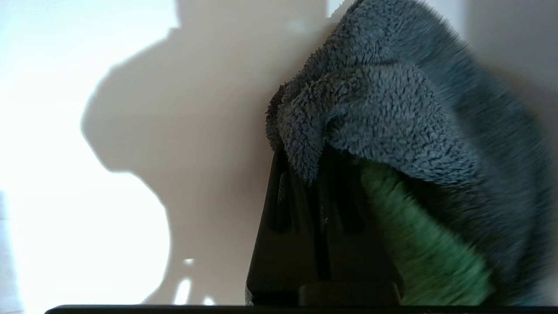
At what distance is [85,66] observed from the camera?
0.410ft

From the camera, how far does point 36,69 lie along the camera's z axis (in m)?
0.12

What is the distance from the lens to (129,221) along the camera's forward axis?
0.14 meters

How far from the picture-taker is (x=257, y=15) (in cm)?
13.3

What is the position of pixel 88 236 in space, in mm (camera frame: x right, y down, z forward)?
(-92, 36, 135)

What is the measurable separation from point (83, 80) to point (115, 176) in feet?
0.15

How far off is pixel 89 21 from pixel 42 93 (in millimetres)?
38

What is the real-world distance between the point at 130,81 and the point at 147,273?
0.313 ft

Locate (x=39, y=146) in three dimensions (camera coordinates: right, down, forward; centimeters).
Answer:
(-10.8, -0.6, 12.5)

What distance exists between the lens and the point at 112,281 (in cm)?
14.0

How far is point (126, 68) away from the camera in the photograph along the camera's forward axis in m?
0.13

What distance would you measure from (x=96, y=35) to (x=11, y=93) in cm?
4.3

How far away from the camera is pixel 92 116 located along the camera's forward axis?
0.13 m

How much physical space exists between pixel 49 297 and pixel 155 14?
0.14 meters

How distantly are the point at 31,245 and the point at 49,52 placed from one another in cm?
8.9

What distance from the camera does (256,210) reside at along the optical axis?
5.75 inches

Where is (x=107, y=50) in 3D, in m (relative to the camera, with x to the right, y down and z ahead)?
(-0.077, -0.050, 0.125)

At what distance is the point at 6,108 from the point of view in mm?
120
